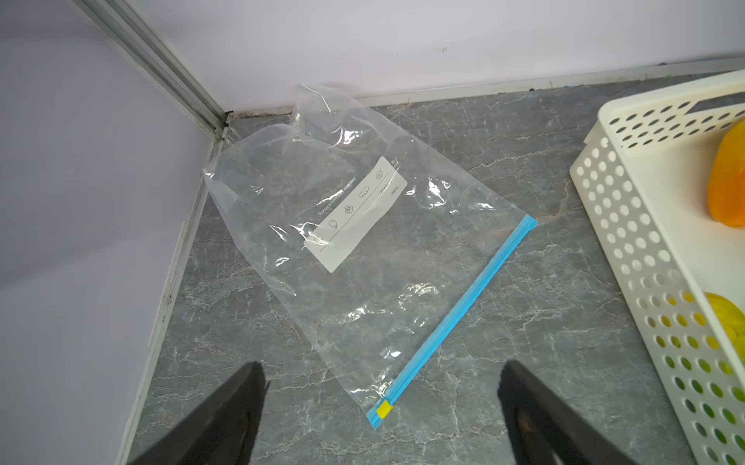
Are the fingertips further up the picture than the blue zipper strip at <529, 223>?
No.
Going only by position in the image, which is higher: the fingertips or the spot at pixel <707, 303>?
The spot at pixel <707, 303>.
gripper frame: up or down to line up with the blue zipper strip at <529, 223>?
Down.
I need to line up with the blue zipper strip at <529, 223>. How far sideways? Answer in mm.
172 mm to the right.
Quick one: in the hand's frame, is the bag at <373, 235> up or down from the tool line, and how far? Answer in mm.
64 mm down.
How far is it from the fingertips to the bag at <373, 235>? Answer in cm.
23.3 cm.
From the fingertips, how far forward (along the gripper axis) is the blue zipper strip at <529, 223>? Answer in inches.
8.0 in.
